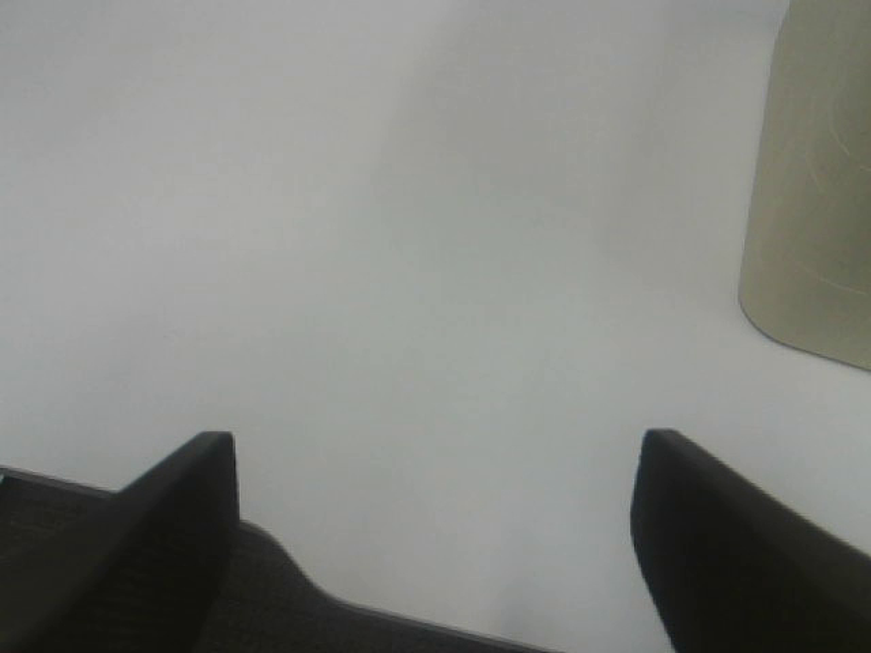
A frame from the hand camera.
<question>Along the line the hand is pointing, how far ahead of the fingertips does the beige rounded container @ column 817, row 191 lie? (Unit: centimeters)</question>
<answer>20.1 centimeters</answer>
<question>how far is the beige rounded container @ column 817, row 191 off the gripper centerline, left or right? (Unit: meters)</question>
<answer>Right 0.175 meters</answer>
